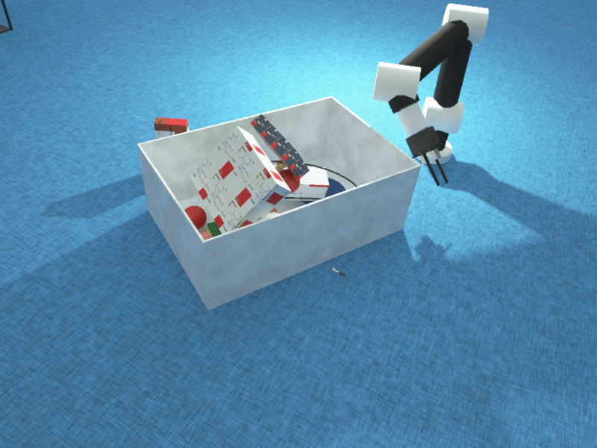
<question>Calculate the distance from the box at pixel x=239, y=182 to the point at x=341, y=223.
A. 0.29 m
B. 0.17 m</question>
<answer>A</answer>
<question>Where along the depth axis is the point at x=335, y=131, counting from the camera?
A. 3.02 m
B. 1.54 m
C. 5.93 m
D. 0.79 m</question>
<answer>B</answer>
<question>From where this photo was taken, how far away is the box at pixel x=239, y=182?
A. 0.50 m
B. 1.08 m
C. 2.32 m</question>
<answer>B</answer>
<question>need distance the point at x=422, y=75 to the point at x=339, y=78
A. 0.40 m
B. 2.80 m
C. 0.76 m
D. 1.46 m</question>
<answer>C</answer>
<question>For the point at x=341, y=223 and the point at x=460, y=54, whose distance to the camera is larger?
A. the point at x=460, y=54
B. the point at x=341, y=223</question>
<answer>A</answer>
